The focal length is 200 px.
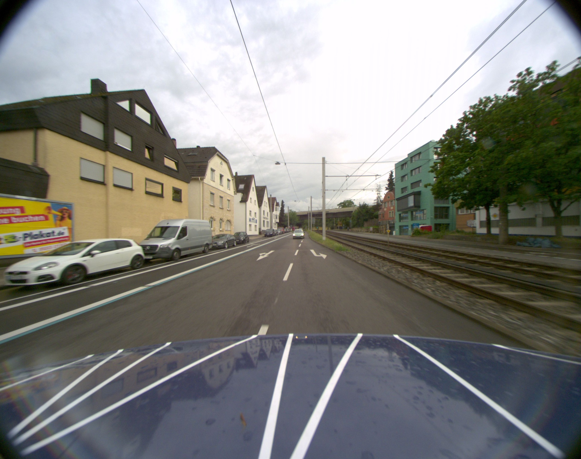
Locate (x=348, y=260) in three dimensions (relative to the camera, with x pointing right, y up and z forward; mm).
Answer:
(2814, -1393, 10084)

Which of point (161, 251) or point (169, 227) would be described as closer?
point (161, 251)

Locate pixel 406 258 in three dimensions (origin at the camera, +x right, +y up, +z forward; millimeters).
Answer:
(5995, -1425, 10692)

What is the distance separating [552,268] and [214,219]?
28998 millimetres

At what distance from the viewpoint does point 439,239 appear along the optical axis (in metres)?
27.8

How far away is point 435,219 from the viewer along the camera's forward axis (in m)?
39.2

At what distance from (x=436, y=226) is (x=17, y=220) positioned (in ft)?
179

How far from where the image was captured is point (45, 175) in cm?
1029

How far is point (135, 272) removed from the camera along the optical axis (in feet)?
30.5

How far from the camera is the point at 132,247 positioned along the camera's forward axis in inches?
367

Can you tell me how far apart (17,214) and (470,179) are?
31303 millimetres

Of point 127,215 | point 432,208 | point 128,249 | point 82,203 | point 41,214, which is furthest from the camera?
point 432,208

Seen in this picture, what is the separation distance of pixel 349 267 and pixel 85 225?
15.4 m

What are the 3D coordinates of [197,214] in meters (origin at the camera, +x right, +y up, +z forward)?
(-11.69, 2.17, 25.29)

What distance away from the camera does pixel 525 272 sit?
747 centimetres

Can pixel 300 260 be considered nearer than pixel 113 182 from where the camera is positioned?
Yes

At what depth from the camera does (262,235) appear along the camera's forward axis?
4622cm

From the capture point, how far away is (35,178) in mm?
9840

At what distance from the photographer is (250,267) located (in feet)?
30.8

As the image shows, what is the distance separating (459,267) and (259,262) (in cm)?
881

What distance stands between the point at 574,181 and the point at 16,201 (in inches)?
1438

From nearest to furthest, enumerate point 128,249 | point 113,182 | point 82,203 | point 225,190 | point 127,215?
point 128,249 < point 82,203 < point 113,182 < point 127,215 < point 225,190

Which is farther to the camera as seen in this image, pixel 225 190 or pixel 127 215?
pixel 225 190
